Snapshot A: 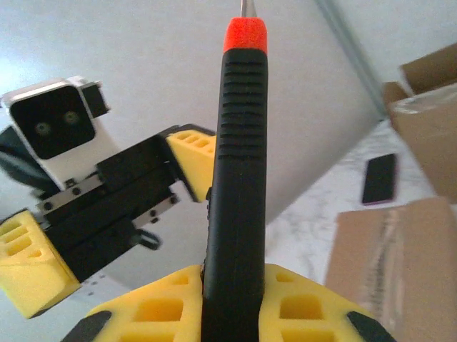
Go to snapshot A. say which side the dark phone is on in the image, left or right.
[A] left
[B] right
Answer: [B] right
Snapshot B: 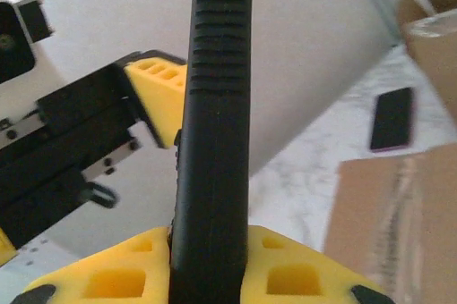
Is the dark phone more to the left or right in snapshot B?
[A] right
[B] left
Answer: [A] right
